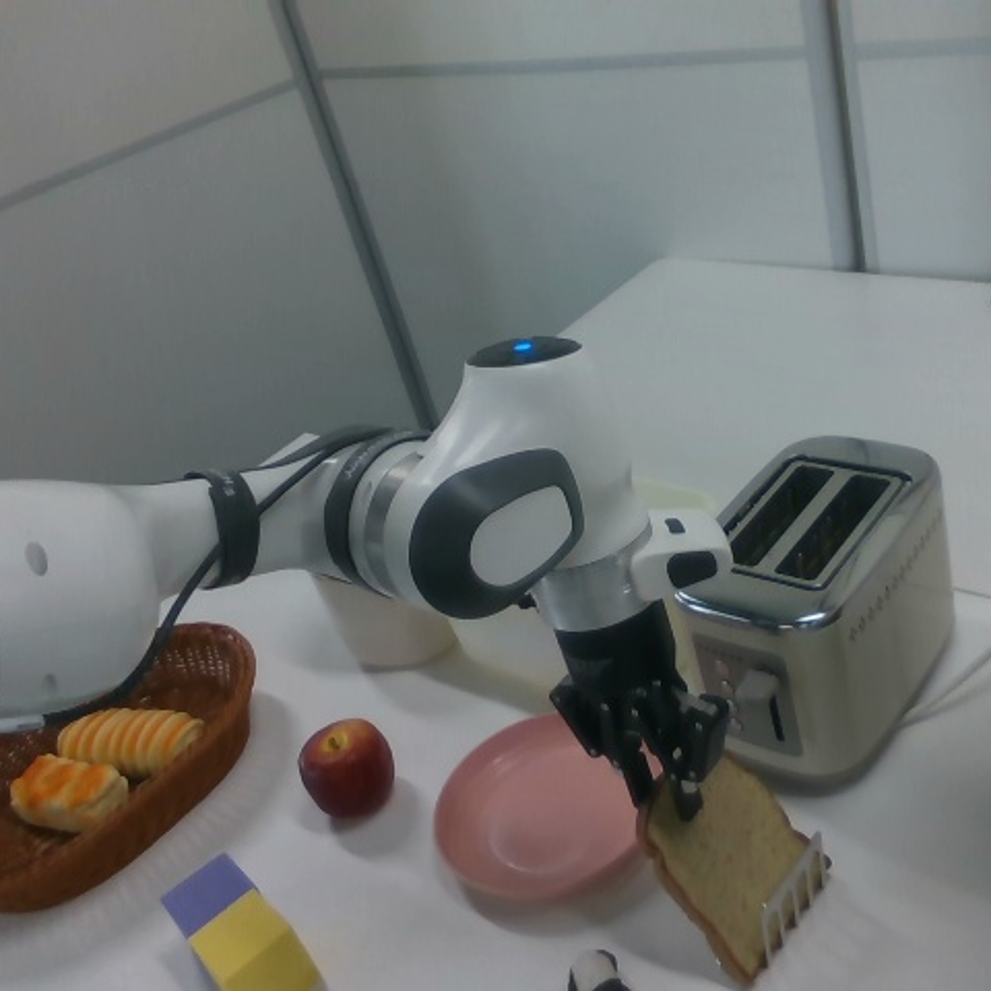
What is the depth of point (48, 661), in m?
0.524
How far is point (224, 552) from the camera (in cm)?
70.2
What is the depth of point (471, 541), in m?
0.671
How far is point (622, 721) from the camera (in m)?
0.853
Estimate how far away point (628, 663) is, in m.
0.796
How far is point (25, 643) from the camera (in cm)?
51.5
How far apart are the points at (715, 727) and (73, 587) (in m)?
0.426
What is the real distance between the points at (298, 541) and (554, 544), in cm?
15.8
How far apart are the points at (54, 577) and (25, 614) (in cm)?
1.9
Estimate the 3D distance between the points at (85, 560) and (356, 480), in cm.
20.2
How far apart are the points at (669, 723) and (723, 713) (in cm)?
3.8
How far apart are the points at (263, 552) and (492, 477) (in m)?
0.148
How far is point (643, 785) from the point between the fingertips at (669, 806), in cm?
2.4
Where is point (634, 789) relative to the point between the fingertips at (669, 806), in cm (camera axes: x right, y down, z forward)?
-2.5, -1.2, -0.3
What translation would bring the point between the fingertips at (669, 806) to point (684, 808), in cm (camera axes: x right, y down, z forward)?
0.9, -0.5, -2.8
